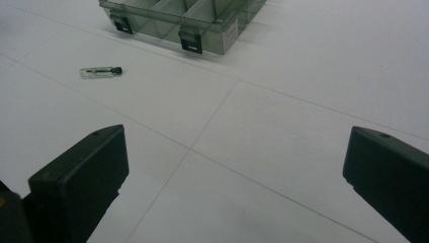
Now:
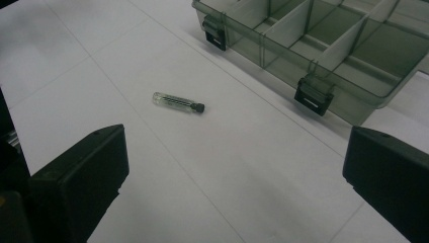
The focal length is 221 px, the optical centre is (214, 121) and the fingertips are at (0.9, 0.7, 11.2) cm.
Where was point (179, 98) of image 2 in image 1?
[100, 68]
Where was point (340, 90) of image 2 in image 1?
[203, 30]
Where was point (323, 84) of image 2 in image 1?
[189, 29]
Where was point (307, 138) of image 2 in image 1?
[194, 69]
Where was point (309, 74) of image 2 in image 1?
[182, 26]
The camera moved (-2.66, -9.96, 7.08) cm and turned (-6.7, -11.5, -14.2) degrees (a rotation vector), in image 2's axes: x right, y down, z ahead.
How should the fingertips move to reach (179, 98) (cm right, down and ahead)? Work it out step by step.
Same point in image 1: (100, 68)
Lens distortion: small
Corrected for the turn = (100, 68) rotated by (6.7, 11.5, 14.2) degrees = (166, 24)
Disparity in y = 24 - 98 = -74 px
Pixels from centre = 24 - 121 = -97 px
Depth = (focal length × move down - pixels from centre × move ahead) / disparity = (221 × (-9.96) - (-97) × 7.08) / (-74) = (-2201.16 - (-686.76)) / (-74) = -1514.4 / (-74) = 20.5 cm
Right of the camera = (x - centre x) × depth / focal length = (179 - 214) × 20.5 / 221 = -3.2 cm
Down from the camera = (y - centre y) × depth / focal length = (98 - 121) × 20.5 / 221 = -2.1 cm
From the fingertips = (right, down, depth) - fingertips = (-3.2, -2.1, 20.5) - (0.9, 0.7, 11.2) = (-4.1, -2.8, 9.3) cm
If I closed now, would that point be between the fingertips? no
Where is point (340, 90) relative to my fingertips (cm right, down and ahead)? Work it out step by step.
Same point in image 1: (203, 30)
Lens distortion: small
Corrected for the turn = (203, 30) rotated by (6.7, 11.5, 14.2) degrees = (276, 2)
Disparity in y = 2 - 90 = -88 px
Pixels from centre = 2 - 121 = -119 px
Depth = (focal length × move down - pixels from centre × move ahead) / disparity = (221 × (-9.96) - (-119) × 7.08) / (-88) = (-2201.16 - (-842.52)) / (-88) = -1358.64 / (-88) = 15.4 cm
Right of the camera = (x - centre x) × depth / focal length = (340 - 214) × 15.4 / 221 = 8.8 cm
Down from the camera = (y - centre y) × depth / focal length = (90 - 121) × 15.4 / 221 = -2.2 cm
From the fingertips = (right, down, depth) - fingertips = (8.8, -2.2, 15.4) - (0.9, 0.7, 11.2) = (7.9, -2.9, 4.2) cm
If I closed now, would that point be between the fingertips? no
